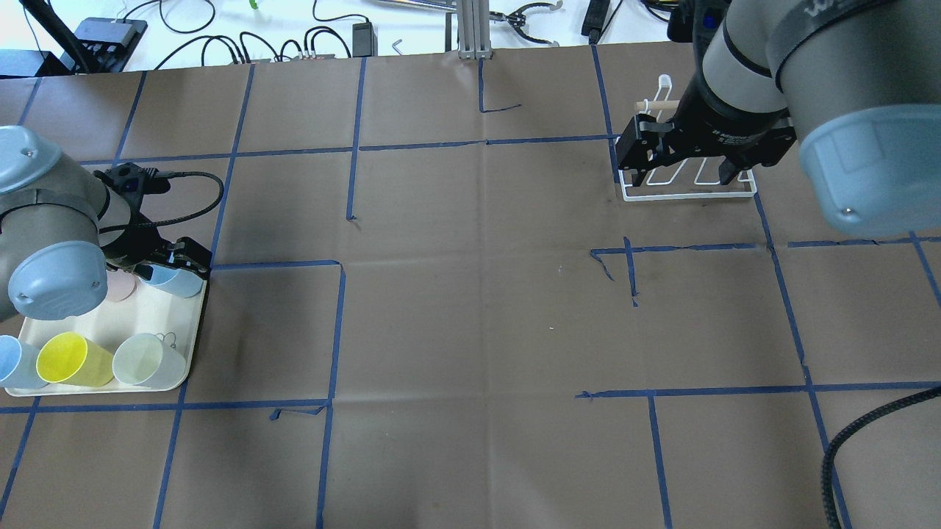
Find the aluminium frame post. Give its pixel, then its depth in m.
(473, 40), 1.027 m
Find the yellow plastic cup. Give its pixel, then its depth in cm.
(66, 358), 80.7 cm
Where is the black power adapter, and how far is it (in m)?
(364, 39), 1.208 m
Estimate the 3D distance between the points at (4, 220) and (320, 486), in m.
0.50
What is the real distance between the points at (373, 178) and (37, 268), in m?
0.56
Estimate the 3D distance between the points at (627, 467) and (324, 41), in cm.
111.9
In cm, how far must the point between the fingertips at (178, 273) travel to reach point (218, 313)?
10.5
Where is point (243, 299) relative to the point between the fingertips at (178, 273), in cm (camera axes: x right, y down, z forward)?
6.4, 4.5, 8.3
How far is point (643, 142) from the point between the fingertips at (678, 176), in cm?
11.7
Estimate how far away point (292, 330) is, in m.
0.85
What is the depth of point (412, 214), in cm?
92.9
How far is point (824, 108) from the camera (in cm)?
25.6
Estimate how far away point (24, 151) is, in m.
0.50
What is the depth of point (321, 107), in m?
1.04
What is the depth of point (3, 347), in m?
0.80
